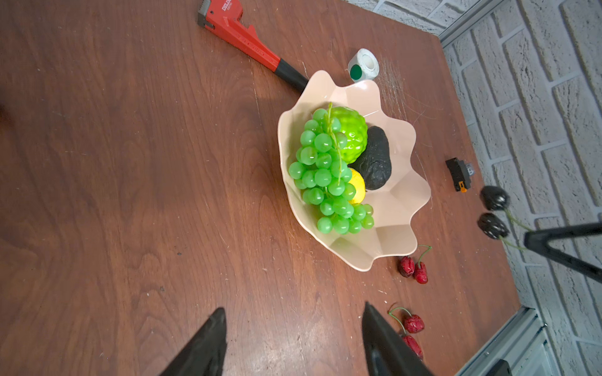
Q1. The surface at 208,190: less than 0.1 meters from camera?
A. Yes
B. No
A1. B

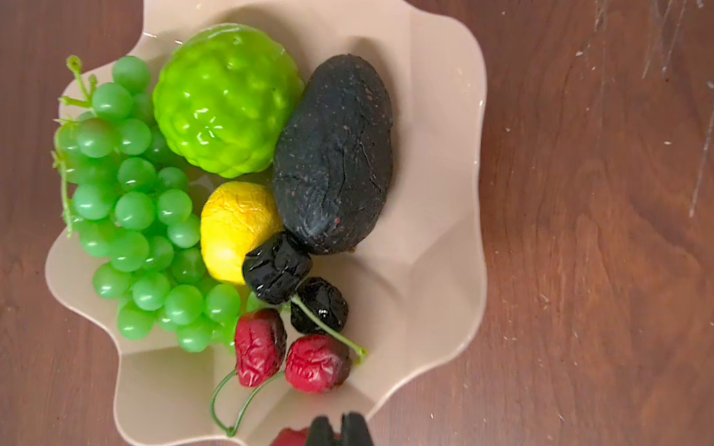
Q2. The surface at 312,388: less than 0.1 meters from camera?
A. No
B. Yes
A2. A

